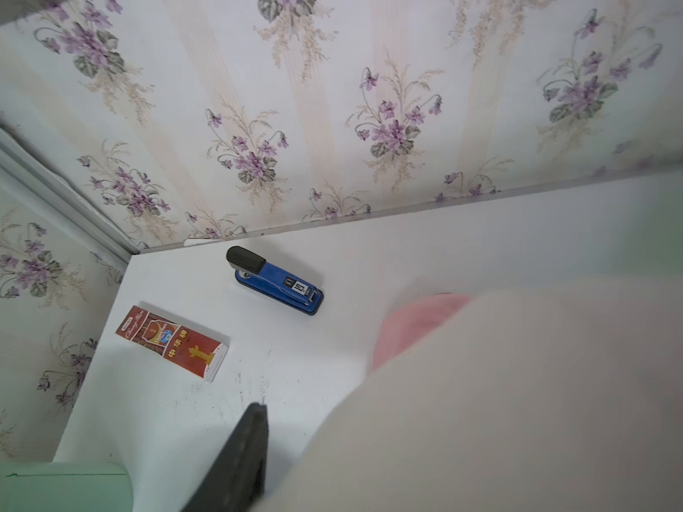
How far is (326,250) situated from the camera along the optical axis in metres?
0.464

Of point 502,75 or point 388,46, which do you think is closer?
point 388,46

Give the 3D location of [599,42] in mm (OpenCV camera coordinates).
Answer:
(284, -223, 349)

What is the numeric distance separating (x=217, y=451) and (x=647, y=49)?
661 mm

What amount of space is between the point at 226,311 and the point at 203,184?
201 millimetres

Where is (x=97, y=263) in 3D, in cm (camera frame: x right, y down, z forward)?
(-46.4, 1.3, 50.0)

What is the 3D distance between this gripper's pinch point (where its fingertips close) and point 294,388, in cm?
29.2

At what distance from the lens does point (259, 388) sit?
367mm

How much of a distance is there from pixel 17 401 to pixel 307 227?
48.6cm

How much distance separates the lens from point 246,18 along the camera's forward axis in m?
0.297

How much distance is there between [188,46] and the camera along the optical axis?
1.018 ft

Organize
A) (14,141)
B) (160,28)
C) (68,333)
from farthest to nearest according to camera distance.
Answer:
(68,333), (14,141), (160,28)

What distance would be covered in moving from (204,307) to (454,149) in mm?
444

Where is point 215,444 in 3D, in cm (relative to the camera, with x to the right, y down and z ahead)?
(-15.5, 21.6, 33.9)

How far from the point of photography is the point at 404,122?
0.402 metres

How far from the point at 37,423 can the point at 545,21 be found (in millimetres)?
813

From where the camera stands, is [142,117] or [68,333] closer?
[142,117]

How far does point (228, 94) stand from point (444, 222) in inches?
13.83

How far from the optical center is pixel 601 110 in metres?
0.412

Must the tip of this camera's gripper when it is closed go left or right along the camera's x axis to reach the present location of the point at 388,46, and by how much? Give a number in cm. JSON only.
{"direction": "right", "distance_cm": 6.1}

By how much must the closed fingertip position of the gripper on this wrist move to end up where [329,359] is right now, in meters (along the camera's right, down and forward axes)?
(-0.008, 0.076, 0.280)

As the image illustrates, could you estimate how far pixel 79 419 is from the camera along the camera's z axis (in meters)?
0.374

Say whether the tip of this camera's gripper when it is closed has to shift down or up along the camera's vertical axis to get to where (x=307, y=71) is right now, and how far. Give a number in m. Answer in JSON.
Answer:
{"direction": "up", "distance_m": 0.258}

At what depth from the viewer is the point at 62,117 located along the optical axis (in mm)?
357

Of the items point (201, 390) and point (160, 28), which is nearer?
point (160, 28)

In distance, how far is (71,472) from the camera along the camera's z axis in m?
0.269

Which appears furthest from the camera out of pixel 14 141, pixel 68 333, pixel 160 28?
pixel 68 333
